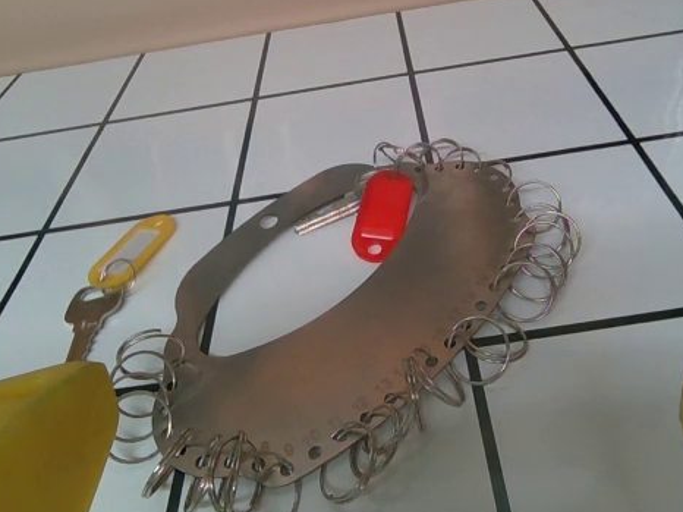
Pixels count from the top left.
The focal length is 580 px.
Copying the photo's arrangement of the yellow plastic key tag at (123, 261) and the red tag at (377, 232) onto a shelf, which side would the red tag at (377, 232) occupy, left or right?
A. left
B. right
B. right
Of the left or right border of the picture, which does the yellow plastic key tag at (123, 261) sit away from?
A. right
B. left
A. right
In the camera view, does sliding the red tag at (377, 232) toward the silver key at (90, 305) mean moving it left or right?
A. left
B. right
A. left
